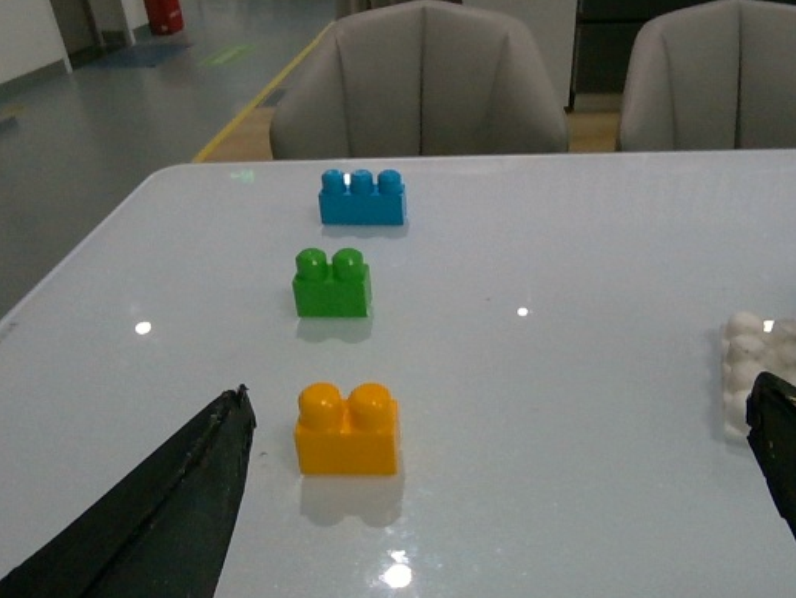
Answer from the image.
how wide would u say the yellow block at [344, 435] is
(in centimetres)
6 cm

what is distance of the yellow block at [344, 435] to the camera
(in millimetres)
381 mm

